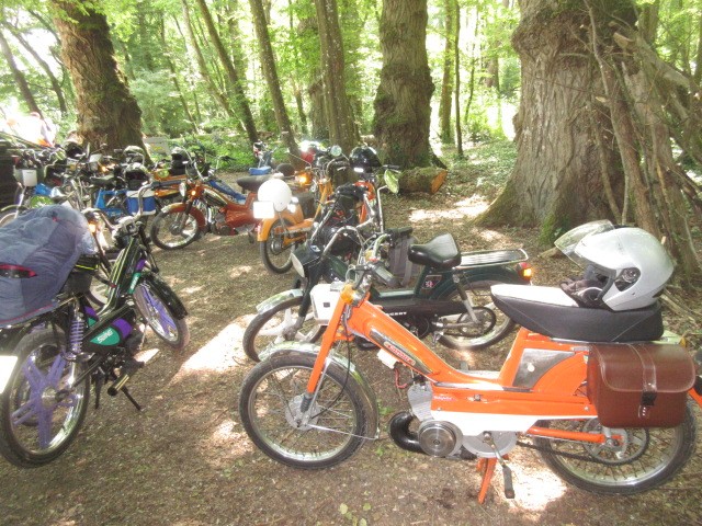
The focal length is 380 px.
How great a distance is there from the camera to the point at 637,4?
4098mm

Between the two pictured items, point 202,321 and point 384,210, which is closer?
point 202,321

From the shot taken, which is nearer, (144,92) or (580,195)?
(580,195)

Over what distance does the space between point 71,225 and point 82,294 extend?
0.59m

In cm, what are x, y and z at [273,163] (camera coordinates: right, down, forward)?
(-186, -239, 927)

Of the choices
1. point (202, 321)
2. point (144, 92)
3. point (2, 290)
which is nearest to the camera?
point (2, 290)

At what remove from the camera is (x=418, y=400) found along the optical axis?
233 cm

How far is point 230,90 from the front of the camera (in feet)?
43.6

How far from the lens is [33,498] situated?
2461 millimetres

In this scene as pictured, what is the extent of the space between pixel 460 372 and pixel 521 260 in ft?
4.09

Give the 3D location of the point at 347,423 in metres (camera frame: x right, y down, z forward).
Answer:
(-0.03, 1.13, 2.71)

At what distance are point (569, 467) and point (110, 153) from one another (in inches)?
387

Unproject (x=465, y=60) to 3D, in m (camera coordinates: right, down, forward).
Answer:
(4.15, -7.34, 13.95)

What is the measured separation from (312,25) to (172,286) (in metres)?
8.98

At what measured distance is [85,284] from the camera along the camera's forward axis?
2875 mm

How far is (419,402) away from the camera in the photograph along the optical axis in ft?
7.59

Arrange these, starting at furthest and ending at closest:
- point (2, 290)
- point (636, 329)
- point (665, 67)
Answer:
1. point (665, 67)
2. point (2, 290)
3. point (636, 329)

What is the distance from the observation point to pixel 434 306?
3238 millimetres

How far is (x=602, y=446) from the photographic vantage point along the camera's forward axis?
2.19 meters

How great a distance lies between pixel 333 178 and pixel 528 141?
343 cm

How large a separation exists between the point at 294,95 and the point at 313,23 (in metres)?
9.39

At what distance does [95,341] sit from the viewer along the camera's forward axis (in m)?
2.75

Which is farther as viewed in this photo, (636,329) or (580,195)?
(580,195)
